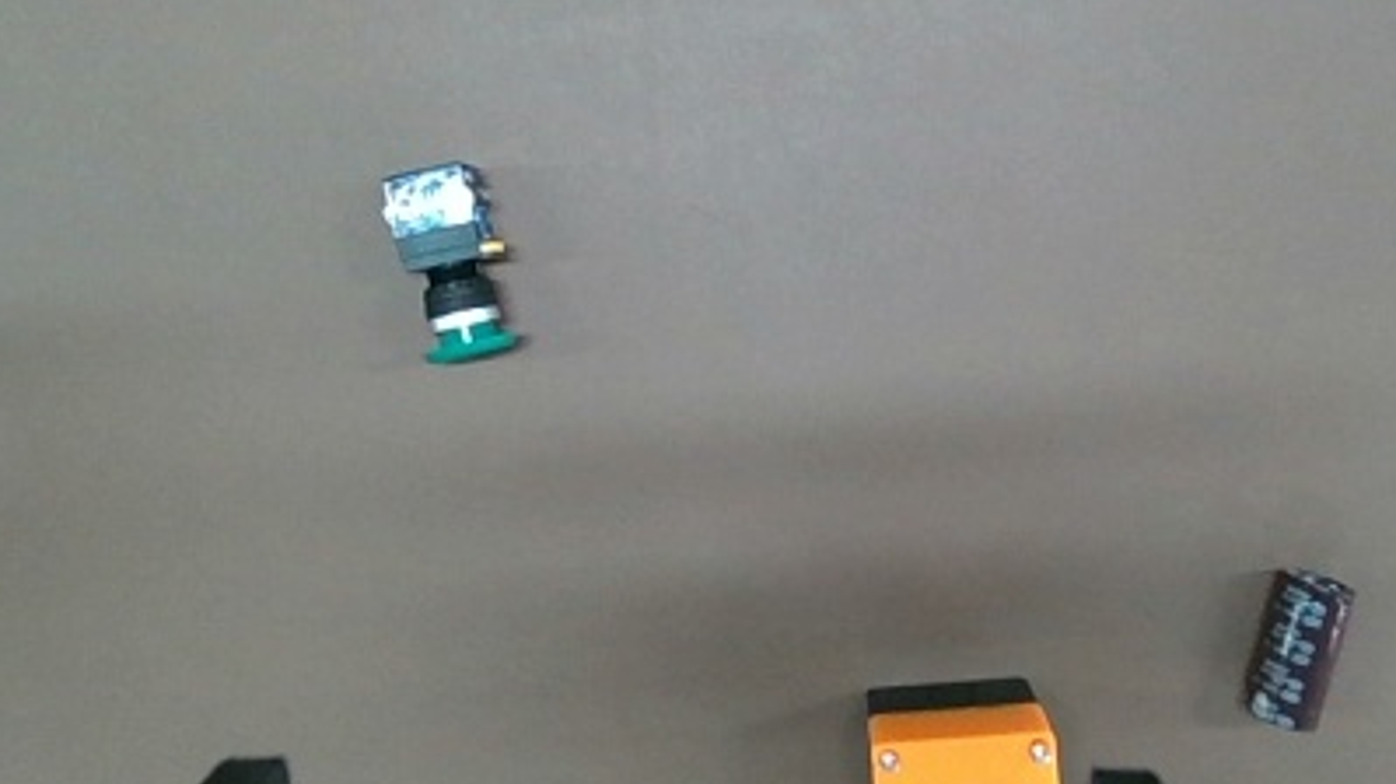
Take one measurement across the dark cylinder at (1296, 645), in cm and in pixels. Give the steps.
Physical size ≈ 6.6 cm
Opposite edges: (1275, 727), (1316, 575)
Apparent size = √((1316 - 1275)² + (727 - 575)²) = 157 px
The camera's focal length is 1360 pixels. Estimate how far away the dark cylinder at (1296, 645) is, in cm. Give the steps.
Depth = focal length × physical size / apparent size = 1360 × 6.6 / 157 = 57.2 cm
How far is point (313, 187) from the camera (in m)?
0.57
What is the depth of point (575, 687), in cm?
59.0
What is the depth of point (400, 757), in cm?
59.4
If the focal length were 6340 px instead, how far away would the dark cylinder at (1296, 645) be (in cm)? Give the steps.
Depth = focal length × physical size / apparent size = 6340 × 6.6 / 157 = 266.5 cm
